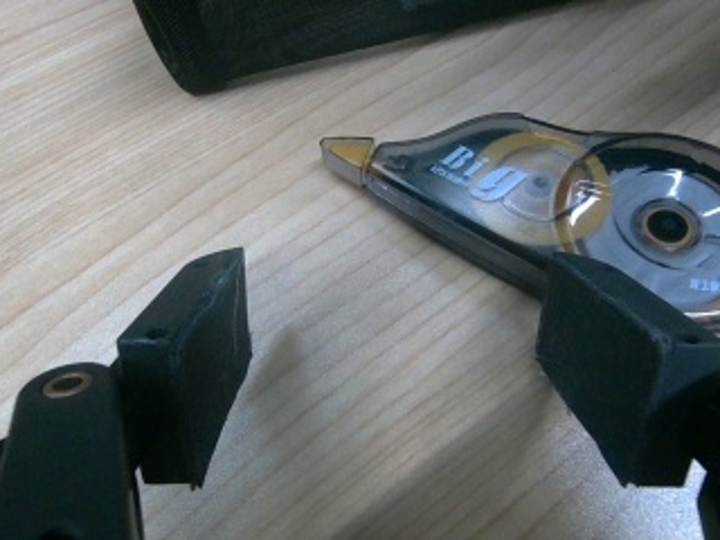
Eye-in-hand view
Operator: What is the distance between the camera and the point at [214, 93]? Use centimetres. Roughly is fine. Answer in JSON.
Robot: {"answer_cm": 14}
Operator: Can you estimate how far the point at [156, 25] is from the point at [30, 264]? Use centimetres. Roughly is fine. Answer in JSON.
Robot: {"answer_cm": 7}
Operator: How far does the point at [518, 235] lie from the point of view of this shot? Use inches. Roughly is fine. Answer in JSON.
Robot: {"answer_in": 4}
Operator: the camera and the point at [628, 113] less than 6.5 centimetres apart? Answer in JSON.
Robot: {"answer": false}
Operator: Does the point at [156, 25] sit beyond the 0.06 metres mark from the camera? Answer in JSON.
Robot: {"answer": true}
